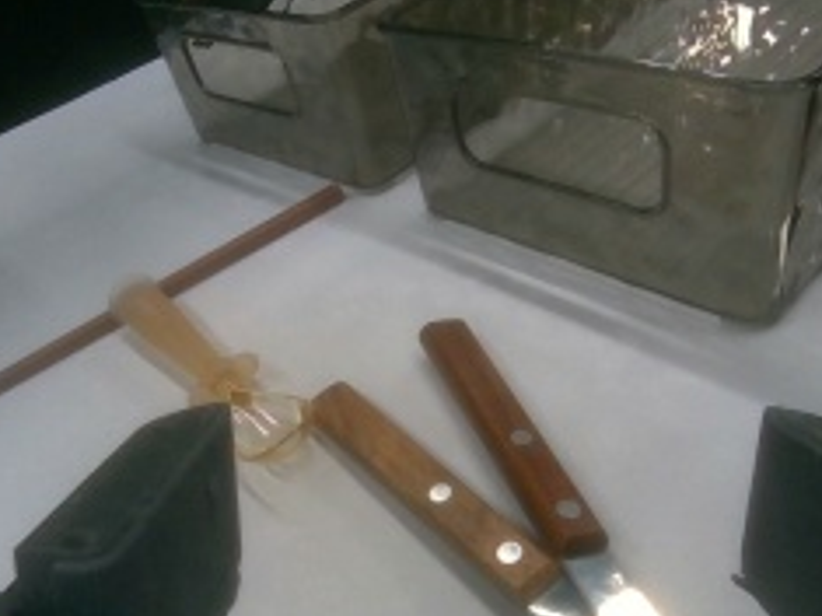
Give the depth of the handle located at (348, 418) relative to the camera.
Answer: ~223 millimetres
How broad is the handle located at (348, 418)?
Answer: ~15 millimetres
